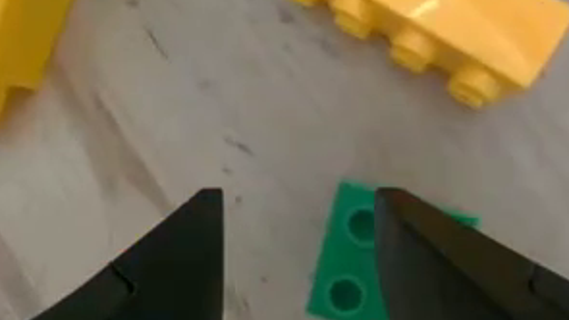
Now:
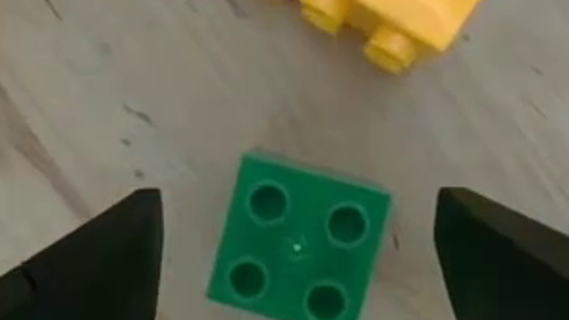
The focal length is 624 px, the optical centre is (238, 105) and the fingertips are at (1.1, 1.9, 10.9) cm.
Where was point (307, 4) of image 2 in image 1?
[399, 46]
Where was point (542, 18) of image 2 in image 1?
out of view
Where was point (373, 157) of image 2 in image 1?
[454, 184]
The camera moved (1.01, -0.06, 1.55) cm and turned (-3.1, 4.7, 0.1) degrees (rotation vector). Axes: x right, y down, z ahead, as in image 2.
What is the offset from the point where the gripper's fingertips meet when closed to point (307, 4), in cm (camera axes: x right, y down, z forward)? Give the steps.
Match in image 1: (399, 46)
Lens distortion: small
Corrected for the turn = (399, 46) rotated by (3.1, -4.7, -0.1) degrees = (346, 13)
Disparity in x = 346 − 307 = 39 px
Pixels from centre = 346 − 238 = 108 px
Depth = (focal length × move right − pixels from centre × move ahead) ÷ disparity = (624 × 1.01 − 108 × 1.55) ÷ 39 = (630.24 − 167.4) ÷ 39 = 462.84 ÷ 39 = 11.9 cm
Right of the camera = (x − centre x) × depth ÷ focal length = (307 − 238) × 11.9 ÷ 624 = 1.3 cm
Down from the camera = (y − centre y) × depth ÷ focal length = (4 − 105) × 11.9 ÷ 624 = -1.9 cm
From the fingertips = (right, down, depth) − fingertips = (1.3, -1.9, 11.9) − (1.1, 1.9, 10.9) = (0.2, -3.8, 1.0) cm
Would closing now pinch that exact spot? no
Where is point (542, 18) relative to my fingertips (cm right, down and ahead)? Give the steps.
Match in image 1: out of view, so can't triangulate
Depth by eye ≈ 13.9 cm
Right of the camera = (x − centre x) × depth ÷ focal length = (542 − 238) × 13.9 ÷ 624 = 6.8 cm
Down from the camera = (y − centre y) × depth ÷ focal length = (18 − 105) × 13.9 ÷ 624 = -1.9 cm
From the fingertips = (right, down, depth) − fingertips = (6.8, -1.9, 13.9) − (1.1, 1.9, 10.9) = (5.7, -3.8, 3.0) cm
Would closing now pinch that exact spot? no
